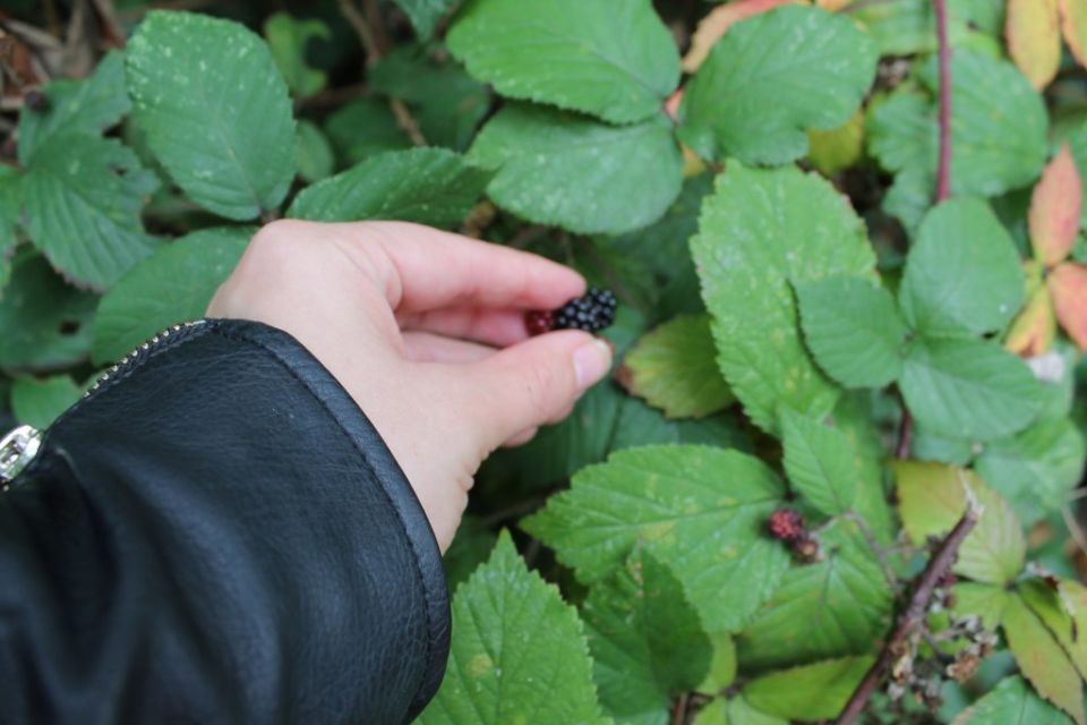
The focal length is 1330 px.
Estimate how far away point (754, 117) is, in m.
0.325
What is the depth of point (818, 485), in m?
0.300
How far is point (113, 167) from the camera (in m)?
0.331
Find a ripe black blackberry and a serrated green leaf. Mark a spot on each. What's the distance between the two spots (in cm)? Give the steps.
Ripe black blackberry: pixel (576, 314), depth ≈ 32.9 cm
Serrated green leaf: pixel (762, 281), depth ≈ 31.5 cm
Difference across the image ≈ 4.4 cm
Depth difference = 32.9 − 31.5 = 1.4 cm
Distance = √(difference across the image² + depth difference²) = √(4.4² + 1.4²) = 4.6 cm
